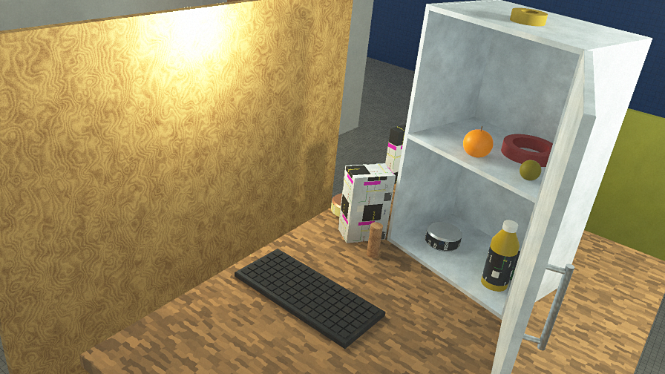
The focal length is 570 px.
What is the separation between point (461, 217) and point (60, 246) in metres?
0.960

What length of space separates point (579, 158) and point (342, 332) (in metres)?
0.583

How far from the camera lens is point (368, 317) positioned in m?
1.119

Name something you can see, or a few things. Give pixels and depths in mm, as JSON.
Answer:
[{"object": "box", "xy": [365, 200], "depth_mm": 1325}, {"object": "ball", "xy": [530, 170], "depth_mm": 1083}, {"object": "can", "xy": [443, 236], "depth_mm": 1354}, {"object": "keyboard", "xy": [311, 297], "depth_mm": 1156}]

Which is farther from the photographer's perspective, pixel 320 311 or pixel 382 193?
pixel 382 193

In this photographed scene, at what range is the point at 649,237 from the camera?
167.3 cm

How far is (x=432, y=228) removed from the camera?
1.379 m

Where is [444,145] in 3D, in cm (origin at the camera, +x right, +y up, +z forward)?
(23.8, 8.9, 122.2)

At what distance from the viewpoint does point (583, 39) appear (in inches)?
38.46

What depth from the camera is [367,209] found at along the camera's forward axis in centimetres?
134.0

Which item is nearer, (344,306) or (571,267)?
(571,267)

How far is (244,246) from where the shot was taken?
1747mm

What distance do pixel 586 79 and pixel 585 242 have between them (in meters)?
0.842

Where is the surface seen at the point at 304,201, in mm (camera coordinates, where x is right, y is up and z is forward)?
(-94, -49, 1932)

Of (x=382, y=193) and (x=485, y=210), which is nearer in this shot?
(x=382, y=193)

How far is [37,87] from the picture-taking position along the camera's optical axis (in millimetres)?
1051

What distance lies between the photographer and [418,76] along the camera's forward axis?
119.7 cm

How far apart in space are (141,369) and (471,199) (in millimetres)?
882
